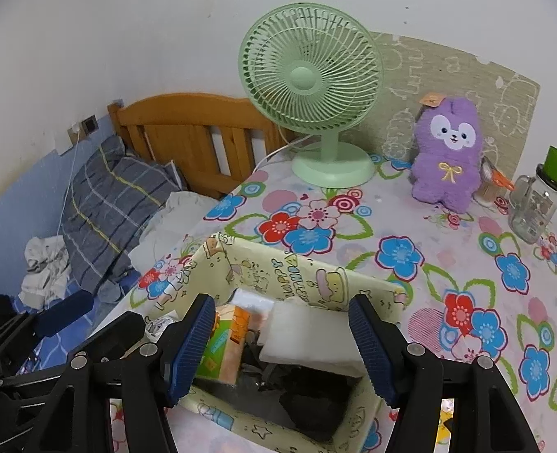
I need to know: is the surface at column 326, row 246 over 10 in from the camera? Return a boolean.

True

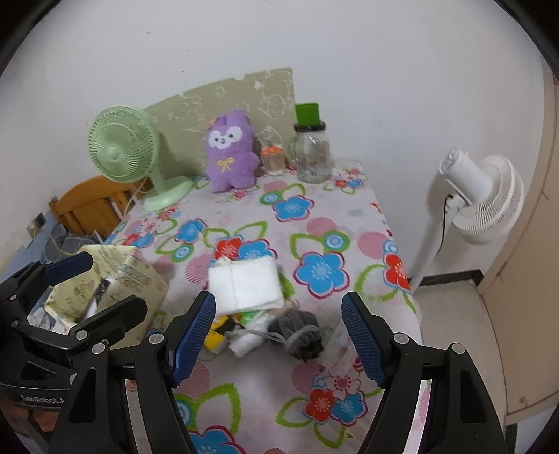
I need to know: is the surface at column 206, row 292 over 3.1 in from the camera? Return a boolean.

True

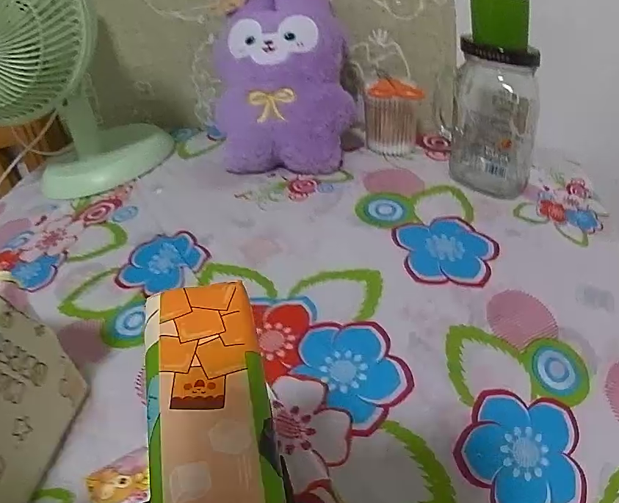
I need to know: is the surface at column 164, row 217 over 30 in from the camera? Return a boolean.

False

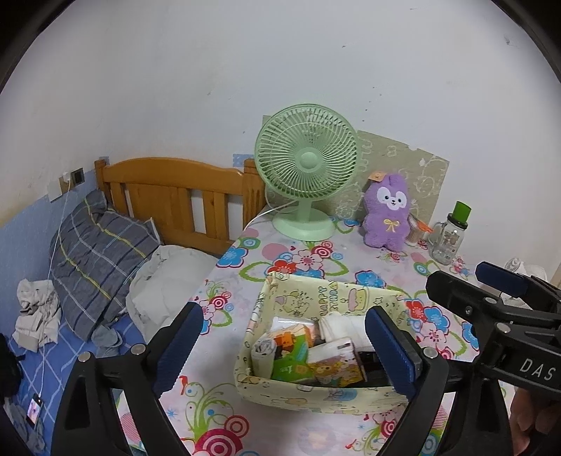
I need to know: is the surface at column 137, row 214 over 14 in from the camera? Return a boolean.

True

